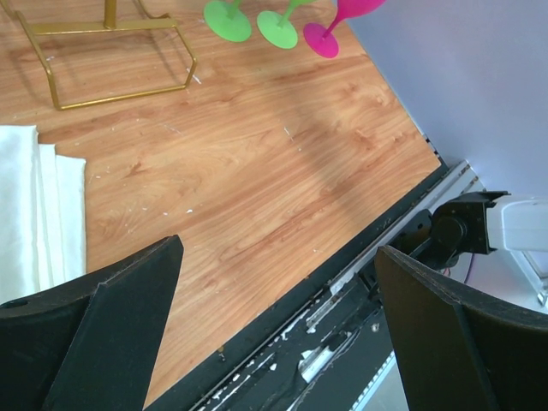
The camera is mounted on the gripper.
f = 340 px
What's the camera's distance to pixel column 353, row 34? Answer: About 64.8 centimetres
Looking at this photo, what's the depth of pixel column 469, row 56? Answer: About 59.6 centimetres
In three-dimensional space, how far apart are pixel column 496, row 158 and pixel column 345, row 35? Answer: About 37.8 centimetres
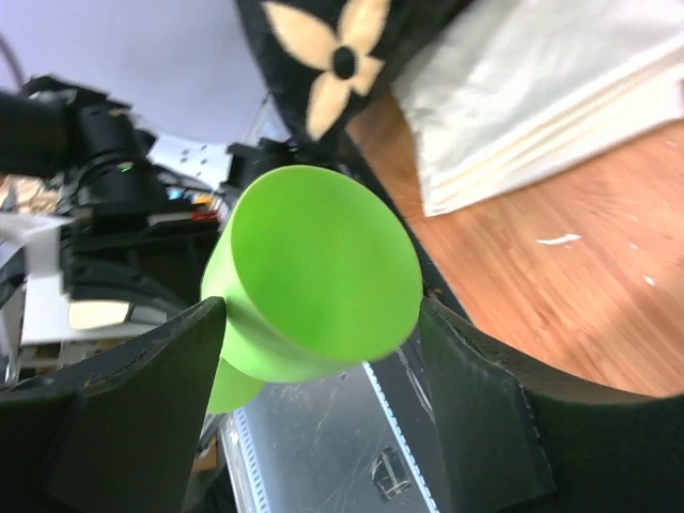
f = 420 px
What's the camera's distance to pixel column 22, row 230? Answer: About 24.3 centimetres
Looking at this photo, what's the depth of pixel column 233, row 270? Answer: About 13.9 centimetres
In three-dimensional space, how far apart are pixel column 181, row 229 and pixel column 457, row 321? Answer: About 22.1 centimetres
